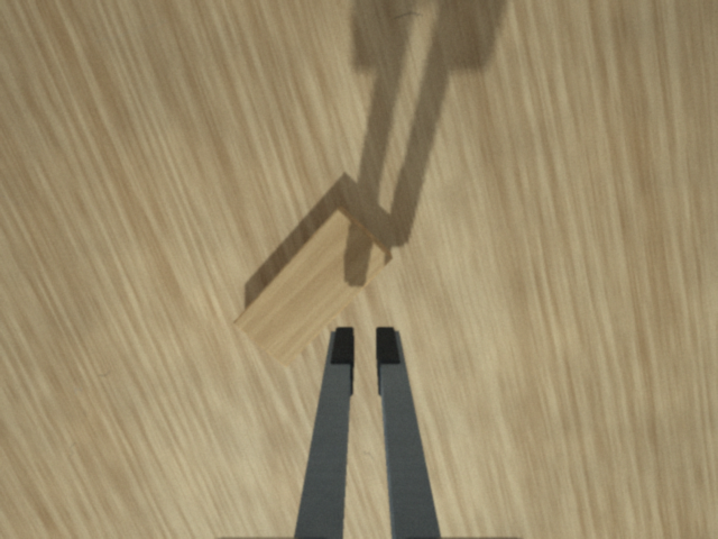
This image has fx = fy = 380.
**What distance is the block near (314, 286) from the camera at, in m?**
Approximately 0.156 metres.

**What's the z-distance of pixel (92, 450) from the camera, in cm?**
Around 19.7 centimetres.

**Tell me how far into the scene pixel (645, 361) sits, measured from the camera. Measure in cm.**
17.5 centimetres, roughly.

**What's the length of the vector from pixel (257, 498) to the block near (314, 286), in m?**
About 0.127 metres.

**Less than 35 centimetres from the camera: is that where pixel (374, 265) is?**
Yep.

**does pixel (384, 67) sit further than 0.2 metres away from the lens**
Nope.

